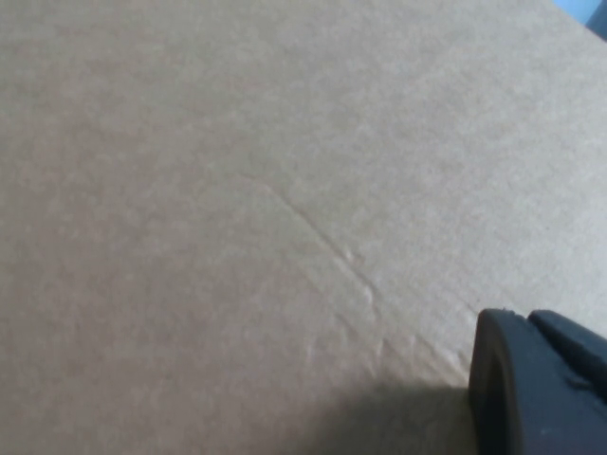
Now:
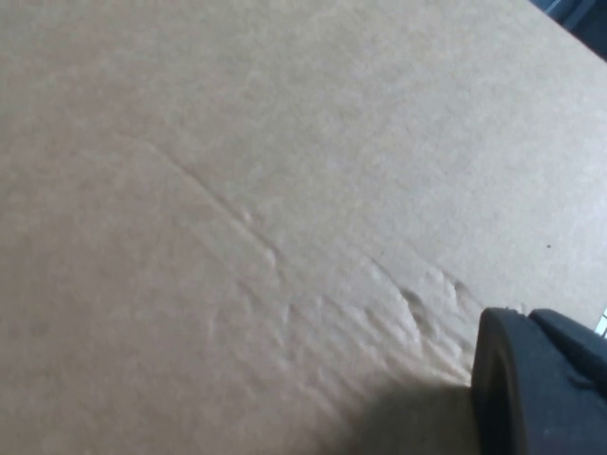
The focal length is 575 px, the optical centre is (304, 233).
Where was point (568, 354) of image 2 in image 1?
on the gripper
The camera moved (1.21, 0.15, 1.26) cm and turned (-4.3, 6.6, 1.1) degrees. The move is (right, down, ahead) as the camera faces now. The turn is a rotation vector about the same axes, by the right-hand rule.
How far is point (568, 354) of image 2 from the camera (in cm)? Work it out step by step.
In image 1: it moves with the camera, so can't triangulate
Depth by eye ≈ 9.6 cm
